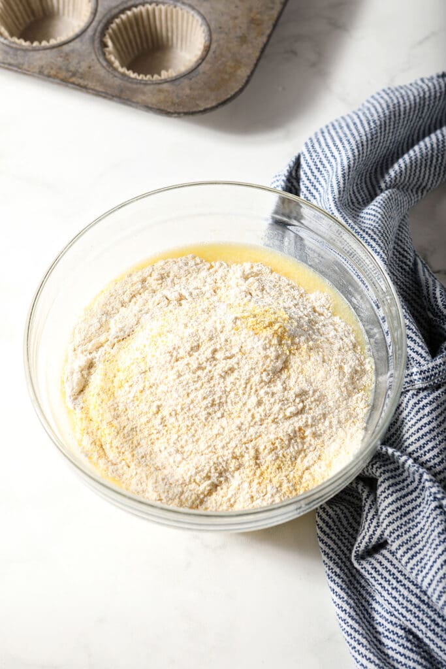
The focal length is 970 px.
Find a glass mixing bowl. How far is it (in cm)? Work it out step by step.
Position in the image: (196, 227)
Opposite edges: (27, 318), (399, 308)
Size in pixels = sqrt((399 - 27)**2 + (318 - 308)**2) = 372 px
Real size ~ 24.5 cm
Distance = focal length * real size / size in pixels = 970 * 24.5 / 372 = 63.9 cm
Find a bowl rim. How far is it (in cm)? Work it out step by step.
Position in the image: (229, 514)
Opposite edges: (23, 345), (395, 405)
Size in pixels = sqrt((395 - 23)**2 + (405 - 345)**2) = 377 px
Real size ~ 21.1 cm
Distance = focal length * real size / size in pixels = 970 * 21.1 / 377 = 54.3 cm
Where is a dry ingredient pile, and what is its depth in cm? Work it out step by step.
Position in the image: (217, 386)
Opposite edges: (66, 367), (369, 402)
Size in pixels = sqrt((369 - 66)**2 + (402 - 367)**2) = 305 px
Real size ~ 18.2 cm
Distance = focal length * real size / size in pixels = 970 * 18.2 / 305 = 57.9 cm
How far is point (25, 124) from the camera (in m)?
0.748
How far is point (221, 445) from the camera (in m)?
0.565
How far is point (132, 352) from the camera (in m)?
0.594
